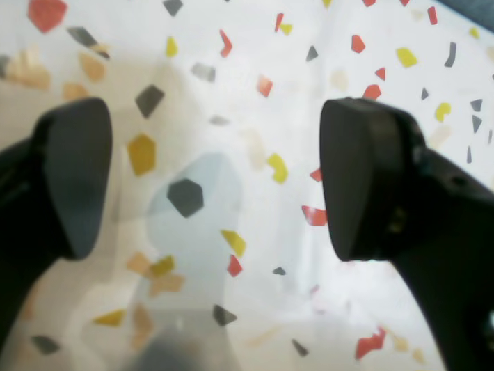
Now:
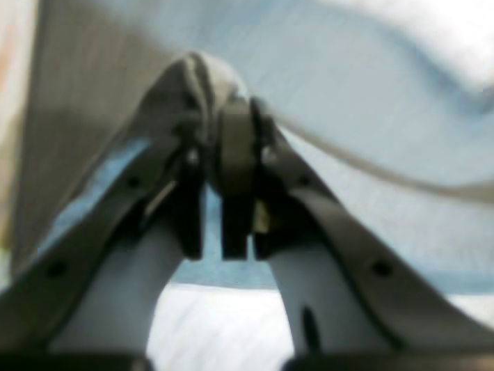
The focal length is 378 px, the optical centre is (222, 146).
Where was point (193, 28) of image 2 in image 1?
out of view
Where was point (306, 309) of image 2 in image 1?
on the gripper
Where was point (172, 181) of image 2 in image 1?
on the gripper
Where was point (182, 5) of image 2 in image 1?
out of view
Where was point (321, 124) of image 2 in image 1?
out of view
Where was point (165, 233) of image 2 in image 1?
on the gripper
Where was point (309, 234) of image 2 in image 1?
on the gripper
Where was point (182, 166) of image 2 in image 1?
on the gripper
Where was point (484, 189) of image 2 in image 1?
out of view
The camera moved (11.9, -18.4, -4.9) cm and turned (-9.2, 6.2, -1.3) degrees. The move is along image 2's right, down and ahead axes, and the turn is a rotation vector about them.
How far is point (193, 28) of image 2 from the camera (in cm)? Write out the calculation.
In image 1: out of view, so can't triangulate
Estimated depth: about 21.3 cm
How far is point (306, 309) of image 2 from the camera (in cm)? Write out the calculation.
In image 1: it moves with the camera, so can't triangulate
Estimated depth: about 8.0 cm
